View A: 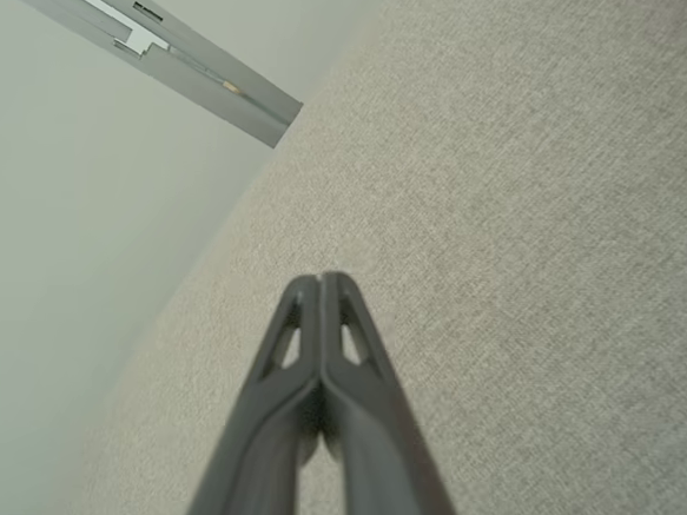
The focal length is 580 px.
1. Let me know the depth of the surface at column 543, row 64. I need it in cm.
23.8 centimeters
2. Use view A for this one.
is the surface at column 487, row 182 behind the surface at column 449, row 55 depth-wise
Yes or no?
no
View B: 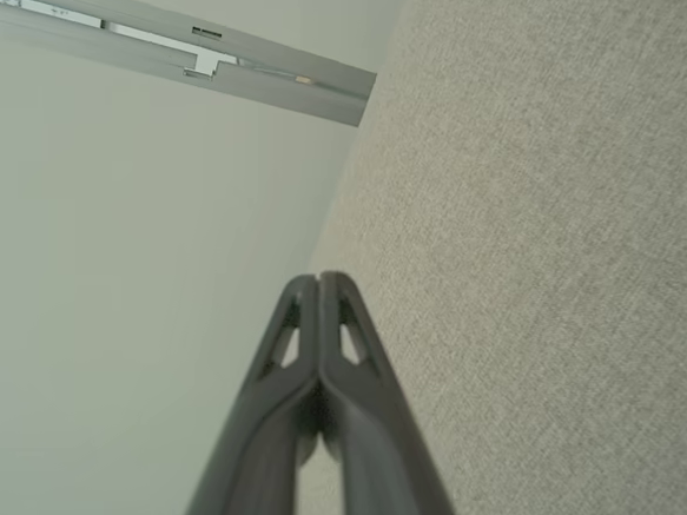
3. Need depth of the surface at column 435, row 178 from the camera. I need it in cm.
30.0 centimeters
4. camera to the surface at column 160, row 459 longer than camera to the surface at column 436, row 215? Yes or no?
yes
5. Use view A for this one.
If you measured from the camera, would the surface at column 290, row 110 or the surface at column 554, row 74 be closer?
the surface at column 554, row 74
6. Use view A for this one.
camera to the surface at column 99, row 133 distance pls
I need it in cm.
70.5 centimeters
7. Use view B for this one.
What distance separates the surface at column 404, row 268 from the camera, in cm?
31.2 centimeters
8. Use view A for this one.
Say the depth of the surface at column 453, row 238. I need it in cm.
23.7 centimeters
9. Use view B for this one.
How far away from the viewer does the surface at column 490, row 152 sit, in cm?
25.9 centimeters
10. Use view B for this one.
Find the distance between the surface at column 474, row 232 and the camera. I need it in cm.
25.6 centimeters
